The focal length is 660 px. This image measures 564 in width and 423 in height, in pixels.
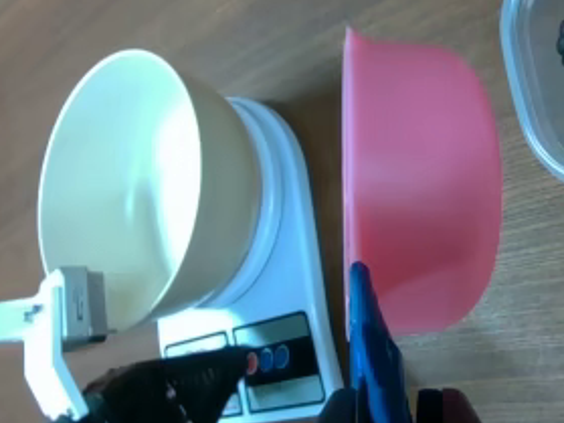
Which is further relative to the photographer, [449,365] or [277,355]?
[277,355]

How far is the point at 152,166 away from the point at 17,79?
1.160ft

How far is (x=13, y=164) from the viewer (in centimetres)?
74.5

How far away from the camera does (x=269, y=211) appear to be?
40.7 centimetres

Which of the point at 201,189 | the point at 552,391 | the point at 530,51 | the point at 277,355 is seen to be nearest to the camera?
the point at 530,51

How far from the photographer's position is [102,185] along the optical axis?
0.482 m

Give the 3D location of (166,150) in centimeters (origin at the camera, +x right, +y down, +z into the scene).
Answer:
(-7.6, -4.2, 47.1)

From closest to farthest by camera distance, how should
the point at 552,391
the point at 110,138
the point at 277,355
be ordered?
the point at 552,391
the point at 277,355
the point at 110,138

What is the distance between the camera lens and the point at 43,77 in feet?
2.355

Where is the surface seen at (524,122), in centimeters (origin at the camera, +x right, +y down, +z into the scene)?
(10.0, -3.7, 25.7)

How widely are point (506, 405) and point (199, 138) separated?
0.212 m

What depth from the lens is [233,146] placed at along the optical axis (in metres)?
0.381

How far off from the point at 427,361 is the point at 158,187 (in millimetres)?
226

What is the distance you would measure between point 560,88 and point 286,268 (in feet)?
0.673

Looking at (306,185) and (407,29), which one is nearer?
(407,29)

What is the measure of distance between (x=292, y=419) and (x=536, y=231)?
19.3 centimetres

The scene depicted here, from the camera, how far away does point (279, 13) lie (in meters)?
0.474

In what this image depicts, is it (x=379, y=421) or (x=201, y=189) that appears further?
(x=201, y=189)

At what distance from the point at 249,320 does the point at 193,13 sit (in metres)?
0.262

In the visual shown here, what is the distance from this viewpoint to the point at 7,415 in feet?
2.296

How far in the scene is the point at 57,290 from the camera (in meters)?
0.364

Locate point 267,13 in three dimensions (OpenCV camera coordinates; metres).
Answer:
(-0.009, -0.145, 0.483)

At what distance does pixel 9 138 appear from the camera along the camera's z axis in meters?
0.759
